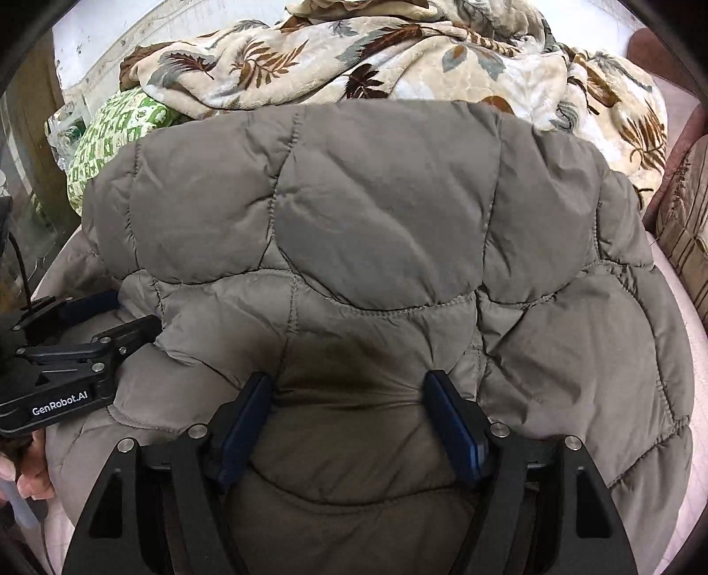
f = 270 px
In this picture, how far from the camera is the point at (x=502, y=143)?
[A] 86 mm
[B] 166 mm
Answer: A
Figure out whether the point at (x=377, y=366) or the point at (x=302, y=494) is nearer the camera.
[A] the point at (x=302, y=494)
[B] the point at (x=377, y=366)
Answer: A
Estimate how far the point at (x=171, y=418) lies from the point at (x=302, y=494) in the physical scene.
[A] 111 mm
[B] 67 mm
[C] 40 mm
[D] 24 mm
Answer: B
How far off is the point at (x=310, y=265) from whoever took this picture?
[A] 113 mm
[B] 69 mm
[C] 185 mm
Answer: A
So how far is the point at (x=258, y=193) from the point at (x=377, y=366)?
[A] 58 mm
[B] 88 mm
Answer: B
Please give distance of the point at (x=502, y=143) from the point at (x=310, y=265).
[A] 166 mm
[B] 59 mm
[C] 99 mm
[D] 279 mm
Answer: C
How much distance separates the camera from the point at (x=258, y=193)?
[A] 57 mm
[B] 106 mm
Answer: B
Tell me the distance between the camera and the point at (x=511, y=259).
[A] 216 mm
[B] 105 mm
[C] 51 mm
[D] 446 mm
Answer: B
